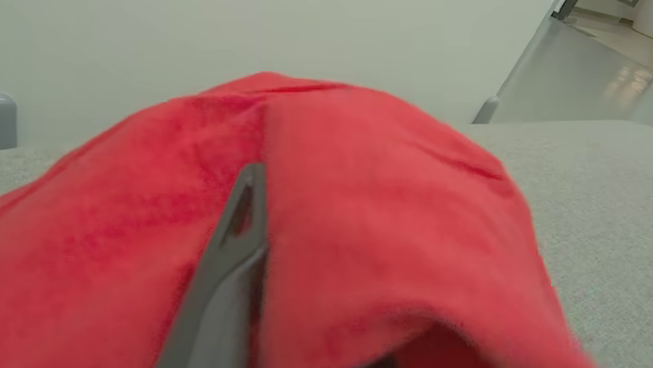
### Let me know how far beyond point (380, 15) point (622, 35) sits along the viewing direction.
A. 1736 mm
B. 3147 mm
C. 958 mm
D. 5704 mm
B

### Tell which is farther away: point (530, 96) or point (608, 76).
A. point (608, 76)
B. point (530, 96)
A

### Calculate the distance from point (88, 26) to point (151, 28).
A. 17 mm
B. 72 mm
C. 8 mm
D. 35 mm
B

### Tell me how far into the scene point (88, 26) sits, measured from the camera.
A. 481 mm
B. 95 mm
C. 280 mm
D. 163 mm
A

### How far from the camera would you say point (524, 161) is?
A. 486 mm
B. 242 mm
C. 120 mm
A

